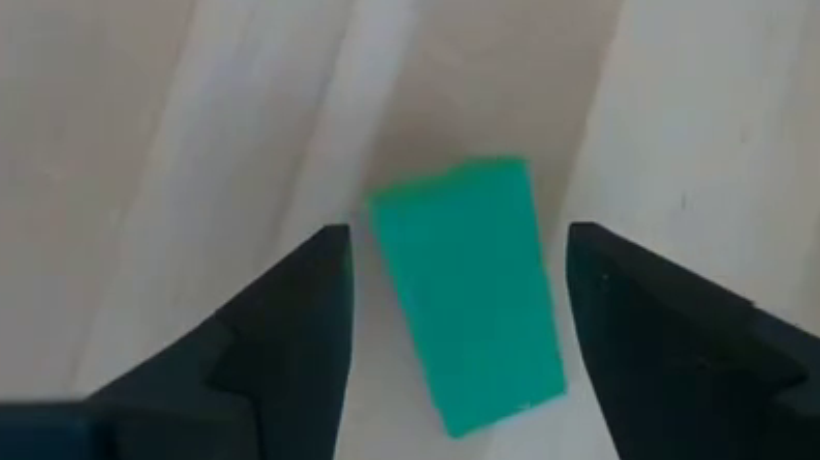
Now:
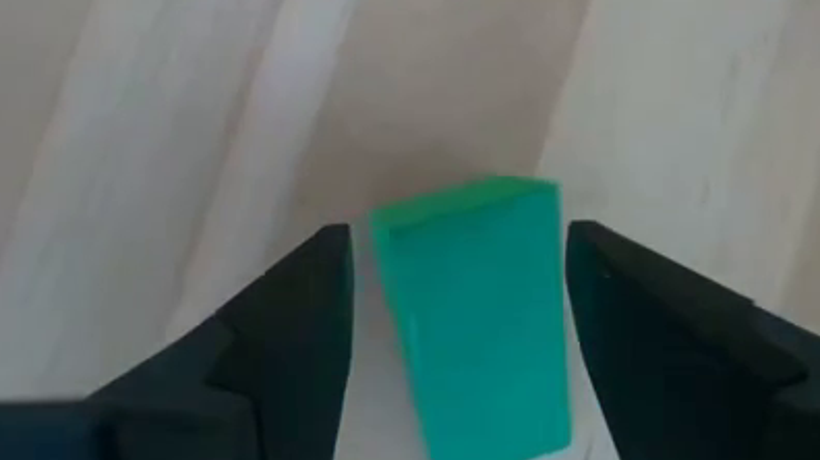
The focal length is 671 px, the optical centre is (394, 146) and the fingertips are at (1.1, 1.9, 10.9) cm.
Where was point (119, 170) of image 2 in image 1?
[220, 149]
